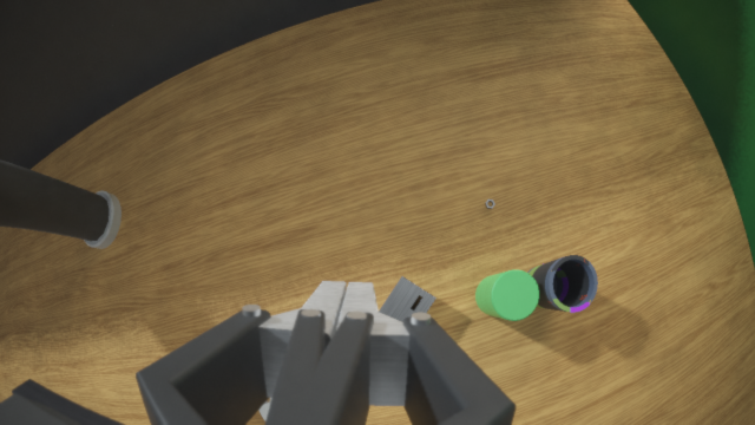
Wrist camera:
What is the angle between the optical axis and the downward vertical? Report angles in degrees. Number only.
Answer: 15
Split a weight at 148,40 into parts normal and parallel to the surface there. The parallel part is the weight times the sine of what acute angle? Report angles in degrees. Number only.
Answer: 90
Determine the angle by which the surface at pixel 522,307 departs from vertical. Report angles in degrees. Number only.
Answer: 90
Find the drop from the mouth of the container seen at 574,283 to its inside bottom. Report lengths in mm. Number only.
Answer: 82
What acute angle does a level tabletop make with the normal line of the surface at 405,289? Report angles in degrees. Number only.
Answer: 90
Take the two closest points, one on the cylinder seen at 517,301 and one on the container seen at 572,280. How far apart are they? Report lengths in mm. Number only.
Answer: 7
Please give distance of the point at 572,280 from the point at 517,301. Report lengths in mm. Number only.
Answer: 83
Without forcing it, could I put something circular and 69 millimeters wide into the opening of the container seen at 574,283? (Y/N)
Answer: N
